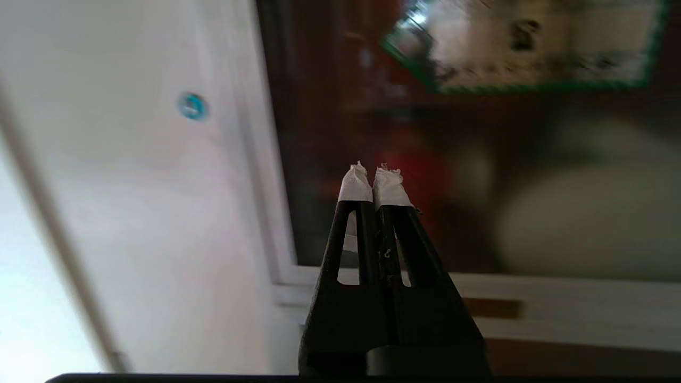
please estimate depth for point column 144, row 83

666 mm

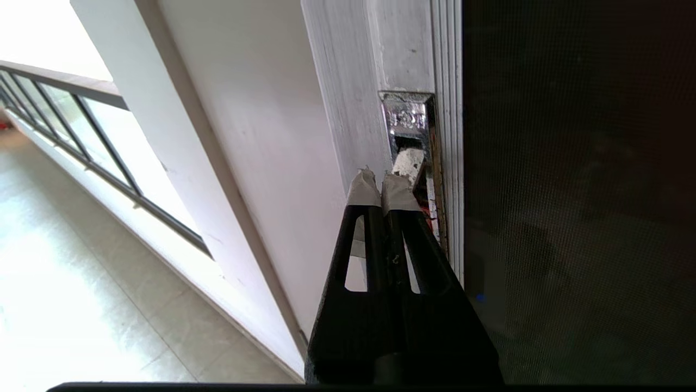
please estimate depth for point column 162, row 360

1787 mm

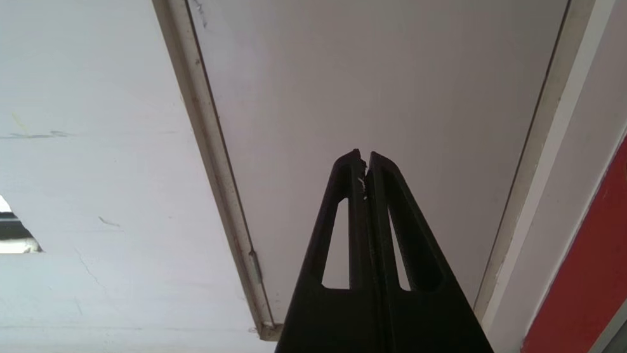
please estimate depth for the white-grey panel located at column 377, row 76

602 mm

